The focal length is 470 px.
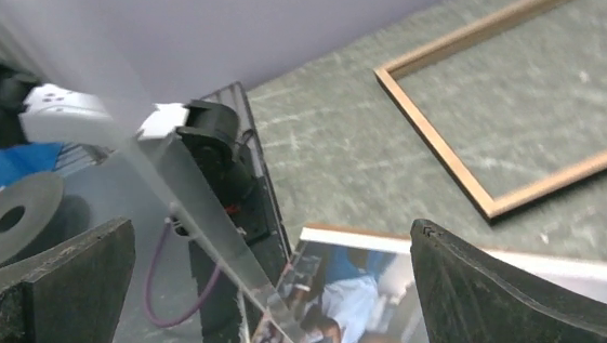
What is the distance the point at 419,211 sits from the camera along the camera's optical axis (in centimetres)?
55.8

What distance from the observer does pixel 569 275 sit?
0.444 meters

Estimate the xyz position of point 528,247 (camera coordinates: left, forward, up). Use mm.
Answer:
(-227, 480, -77)

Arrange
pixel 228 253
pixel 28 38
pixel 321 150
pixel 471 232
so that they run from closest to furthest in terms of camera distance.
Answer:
pixel 471 232, pixel 228 253, pixel 321 150, pixel 28 38

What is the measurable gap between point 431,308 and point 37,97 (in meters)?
0.578

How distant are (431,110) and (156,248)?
0.436 metres

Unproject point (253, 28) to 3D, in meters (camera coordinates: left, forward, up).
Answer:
(0.090, 0.836, 0.255)

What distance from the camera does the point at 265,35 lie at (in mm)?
849

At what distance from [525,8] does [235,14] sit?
0.471 metres

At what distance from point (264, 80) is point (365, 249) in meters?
0.470

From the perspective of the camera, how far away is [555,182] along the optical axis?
0.502 meters

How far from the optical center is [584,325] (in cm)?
6.9

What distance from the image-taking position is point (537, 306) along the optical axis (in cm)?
8.1

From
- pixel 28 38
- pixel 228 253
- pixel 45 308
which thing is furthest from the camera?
pixel 28 38

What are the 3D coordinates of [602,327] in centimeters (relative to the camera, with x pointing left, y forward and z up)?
(-4.2, 6.7, -2.2)

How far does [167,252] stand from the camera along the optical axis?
649mm

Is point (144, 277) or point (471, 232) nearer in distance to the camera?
point (471, 232)

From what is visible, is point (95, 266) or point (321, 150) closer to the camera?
point (95, 266)

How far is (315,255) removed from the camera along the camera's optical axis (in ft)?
1.827

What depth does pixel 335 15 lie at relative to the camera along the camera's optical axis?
2.811 feet

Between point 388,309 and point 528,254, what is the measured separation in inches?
5.90

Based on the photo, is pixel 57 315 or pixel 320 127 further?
pixel 320 127

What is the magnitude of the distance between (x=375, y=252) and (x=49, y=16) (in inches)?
24.86
